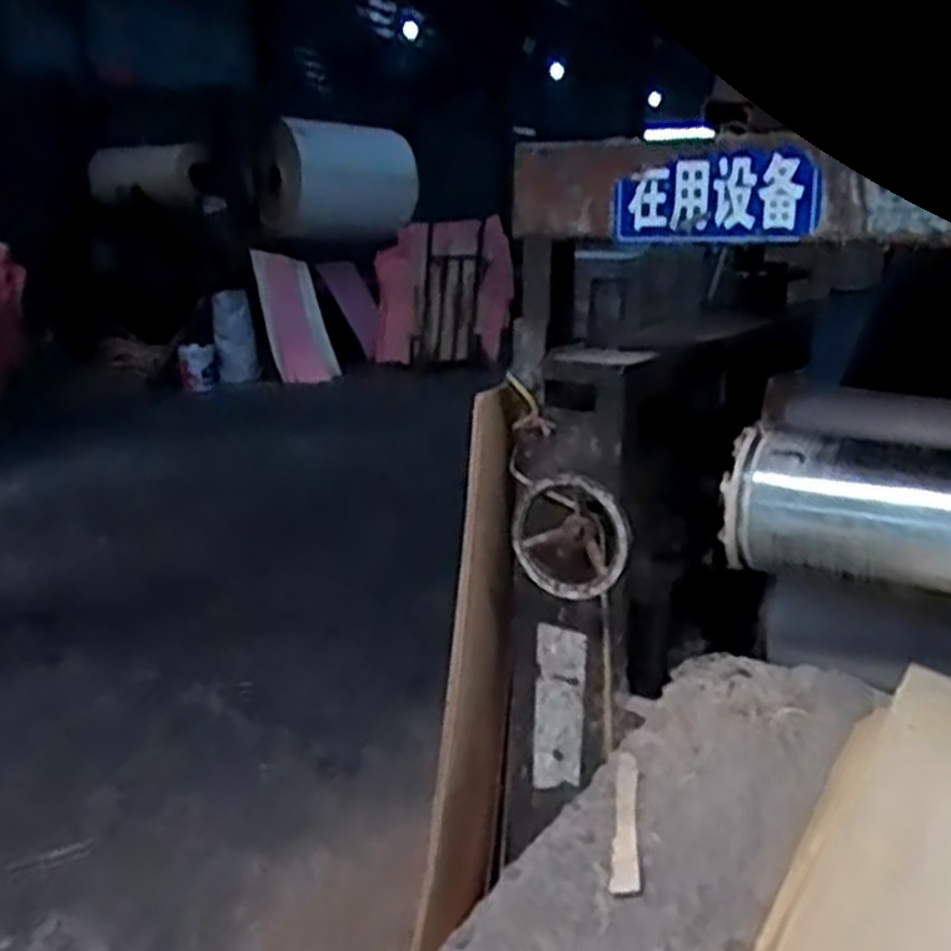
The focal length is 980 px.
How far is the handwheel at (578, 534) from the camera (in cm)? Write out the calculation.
Opposite edges: (571, 472), (571, 601)
Actual size ~ 16.9 cm
Apparent size = 601 - 472 = 129 px
Depth = focal length * actual size / apparent size = 980 * 16.9 / 129 = 128.4 cm
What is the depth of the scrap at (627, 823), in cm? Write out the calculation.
Opposite edges: (625, 752), (624, 896)
Actual size ~ 15.5 cm
Apparent size = sqrt((625 - 624)**2 + (896 - 752)**2) = 144 px
Depth = focal length * actual size / apparent size = 980 * 15.5 / 144 = 105.5 cm
